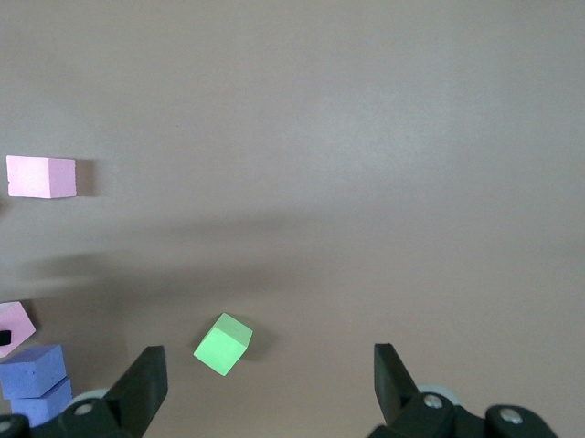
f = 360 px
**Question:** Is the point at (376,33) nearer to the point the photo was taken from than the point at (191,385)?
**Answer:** yes

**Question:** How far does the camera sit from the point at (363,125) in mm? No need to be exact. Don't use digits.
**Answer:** five hundred forty millimetres

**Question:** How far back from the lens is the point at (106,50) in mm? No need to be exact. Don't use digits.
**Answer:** five hundred forty-three millimetres

